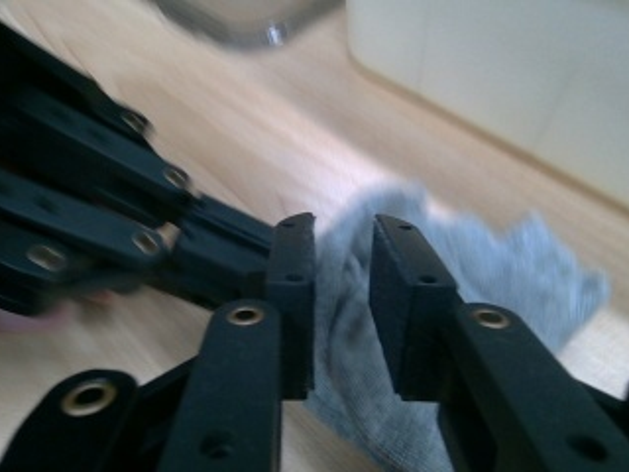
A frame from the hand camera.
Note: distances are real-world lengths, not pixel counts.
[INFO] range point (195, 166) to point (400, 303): 145 millimeters.
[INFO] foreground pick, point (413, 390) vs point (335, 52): Point (413, 390).
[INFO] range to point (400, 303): 75 millimeters.
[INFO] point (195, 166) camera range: 195 millimeters.
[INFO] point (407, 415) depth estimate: 109 millimeters.
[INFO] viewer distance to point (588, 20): 128 millimeters.
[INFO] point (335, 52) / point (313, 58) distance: 13 millimeters.
